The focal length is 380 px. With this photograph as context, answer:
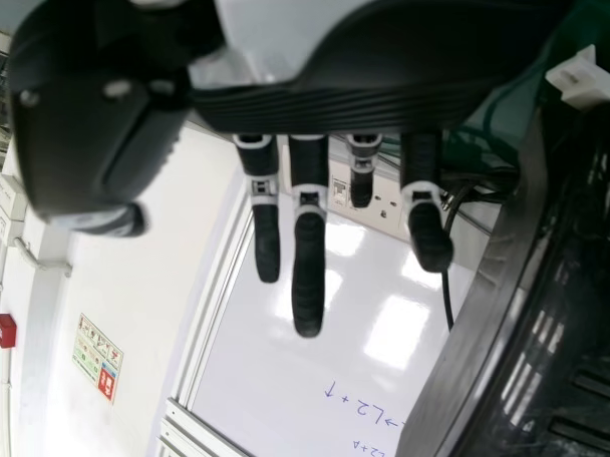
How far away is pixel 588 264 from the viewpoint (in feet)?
0.19

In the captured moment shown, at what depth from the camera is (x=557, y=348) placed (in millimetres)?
58

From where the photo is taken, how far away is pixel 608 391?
0.05m

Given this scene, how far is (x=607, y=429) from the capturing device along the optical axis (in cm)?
5.1

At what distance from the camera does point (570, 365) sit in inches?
2.22

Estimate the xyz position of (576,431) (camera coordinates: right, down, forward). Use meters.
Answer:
(0.051, 0.039, 0.054)

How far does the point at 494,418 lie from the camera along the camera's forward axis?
0.205 feet

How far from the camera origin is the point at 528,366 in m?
0.06

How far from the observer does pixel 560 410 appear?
0.184 ft

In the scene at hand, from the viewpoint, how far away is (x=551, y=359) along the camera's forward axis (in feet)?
0.19

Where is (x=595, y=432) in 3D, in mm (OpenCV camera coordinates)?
(54, 39, 52)
